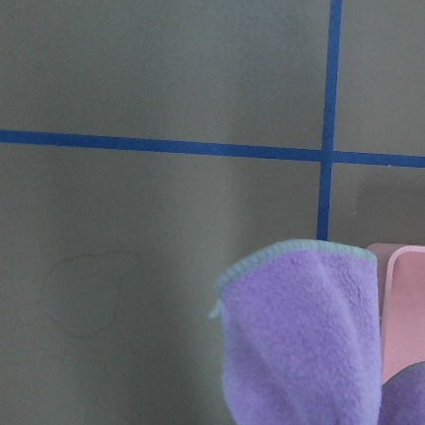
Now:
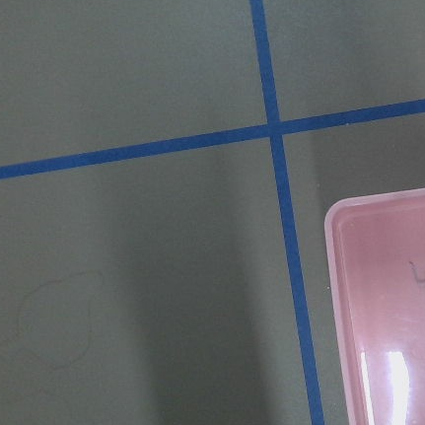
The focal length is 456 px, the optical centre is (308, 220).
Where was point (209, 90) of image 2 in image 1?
[275, 107]
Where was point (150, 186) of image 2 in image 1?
[202, 183]
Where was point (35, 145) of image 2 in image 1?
[94, 120]
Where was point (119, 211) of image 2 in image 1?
[168, 200]
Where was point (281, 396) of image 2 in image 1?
hidden
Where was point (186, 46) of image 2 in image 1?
[262, 62]
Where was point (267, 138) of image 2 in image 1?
[318, 163]
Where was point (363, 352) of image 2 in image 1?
hidden
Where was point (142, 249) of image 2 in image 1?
[183, 240]
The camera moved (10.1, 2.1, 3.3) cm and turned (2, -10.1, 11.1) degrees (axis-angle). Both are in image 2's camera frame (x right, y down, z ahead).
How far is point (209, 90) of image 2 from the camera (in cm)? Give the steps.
In image 1: (275, 107)
Lens distortion: small
Corrected for the turn = (275, 107) rotated by (-2, 10.1, -11.1) degrees = (336, 124)
Disparity in x = 336 - 209 = 127 px
Pixels from centre = 336 - 308 = 28 px
Depth = (focal length * move right - pixels from centre * move ahead) / disparity = (456 * 10.1 - 28 * 3.3) / 127 = (4605.6 - 92.4) / 127 = 4513.2 / 127 = 35.5 cm
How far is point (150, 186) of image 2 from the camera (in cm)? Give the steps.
In image 1: (202, 183)
Lens distortion: small
Corrected for the turn = (202, 183) rotated by (-2, 10.1, -11.1) degrees = (280, 213)
Disparity in x = 280 - 150 = 130 px
Pixels from centre = 280 - 308 = -28 px
Depth = (focal length * move right - pixels from centre * move ahead) / disparity = (456 * 10.1 - (-28) * 3.3) / 130 = (4605.6 - (-92.4)) / 130 = 4698 / 130 = 36.1 cm
